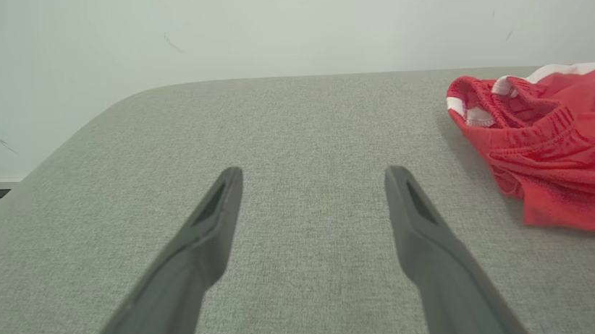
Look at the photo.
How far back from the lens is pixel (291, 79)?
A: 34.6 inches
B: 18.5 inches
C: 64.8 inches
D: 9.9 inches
B
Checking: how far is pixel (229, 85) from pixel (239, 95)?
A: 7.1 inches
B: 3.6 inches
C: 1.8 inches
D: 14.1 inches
C
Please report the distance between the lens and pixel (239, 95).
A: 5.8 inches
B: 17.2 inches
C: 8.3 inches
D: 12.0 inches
B
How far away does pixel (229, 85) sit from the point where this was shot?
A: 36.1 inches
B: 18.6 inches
B
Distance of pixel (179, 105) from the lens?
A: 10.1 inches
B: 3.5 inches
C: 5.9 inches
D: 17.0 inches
D
